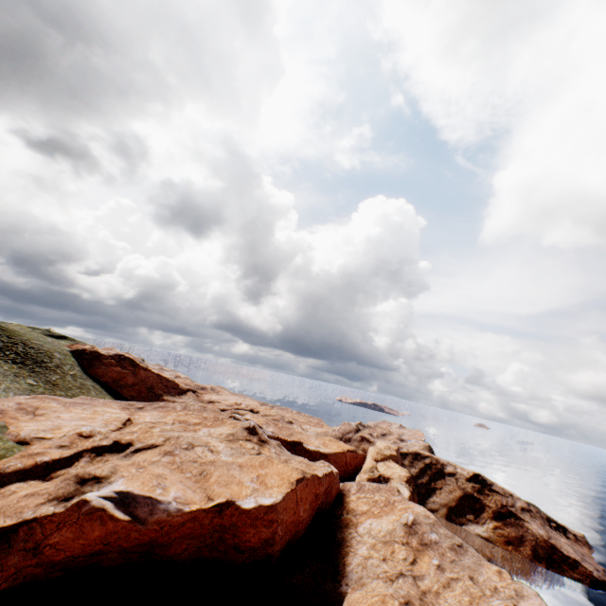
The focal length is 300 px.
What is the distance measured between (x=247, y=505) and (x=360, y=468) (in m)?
41.6

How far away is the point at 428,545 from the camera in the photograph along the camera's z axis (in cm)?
3475

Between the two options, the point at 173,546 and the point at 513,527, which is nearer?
the point at 173,546

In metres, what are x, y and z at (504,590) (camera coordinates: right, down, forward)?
(19.43, 27.76, 29.27)

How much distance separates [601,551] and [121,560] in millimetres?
87923

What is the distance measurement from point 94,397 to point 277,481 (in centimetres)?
3838

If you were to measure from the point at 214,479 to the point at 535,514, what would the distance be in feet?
209

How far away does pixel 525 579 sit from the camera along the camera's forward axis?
4512 centimetres

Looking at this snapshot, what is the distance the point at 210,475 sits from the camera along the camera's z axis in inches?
1272

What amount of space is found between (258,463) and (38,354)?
143ft

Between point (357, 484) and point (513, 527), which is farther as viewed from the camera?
point (513, 527)

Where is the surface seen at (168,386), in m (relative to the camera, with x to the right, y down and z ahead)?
(-31.17, 19.36, 70.00)

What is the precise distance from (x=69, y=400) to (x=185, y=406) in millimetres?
18080

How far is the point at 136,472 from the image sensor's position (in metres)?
26.4

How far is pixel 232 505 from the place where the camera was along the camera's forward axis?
2709 centimetres

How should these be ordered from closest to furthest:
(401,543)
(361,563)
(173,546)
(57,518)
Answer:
(57,518) < (173,546) < (361,563) < (401,543)

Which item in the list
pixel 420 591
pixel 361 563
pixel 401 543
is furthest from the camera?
pixel 401 543

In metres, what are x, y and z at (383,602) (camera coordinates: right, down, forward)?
(7.08, 26.53, 26.83)

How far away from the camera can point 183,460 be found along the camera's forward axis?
3334cm

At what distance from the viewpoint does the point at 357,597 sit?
1116 inches

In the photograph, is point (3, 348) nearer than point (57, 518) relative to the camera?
No

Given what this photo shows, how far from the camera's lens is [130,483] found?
80.5ft

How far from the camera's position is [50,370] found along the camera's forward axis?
50156mm
